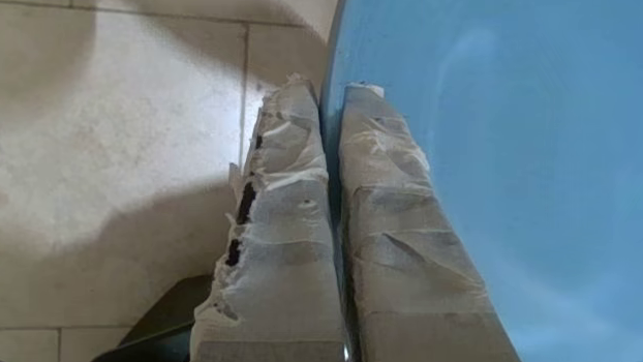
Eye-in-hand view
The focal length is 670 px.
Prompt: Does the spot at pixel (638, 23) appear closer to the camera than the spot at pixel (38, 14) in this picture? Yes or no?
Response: yes

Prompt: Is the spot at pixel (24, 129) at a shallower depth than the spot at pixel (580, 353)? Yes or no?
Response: no

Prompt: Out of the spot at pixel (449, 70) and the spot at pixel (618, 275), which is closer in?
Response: spot at pixel (449, 70)

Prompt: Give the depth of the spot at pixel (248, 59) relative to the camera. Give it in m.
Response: 0.724

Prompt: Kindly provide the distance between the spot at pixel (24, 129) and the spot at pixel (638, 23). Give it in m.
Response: 0.613

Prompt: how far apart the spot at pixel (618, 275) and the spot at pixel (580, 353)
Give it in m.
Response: 0.024

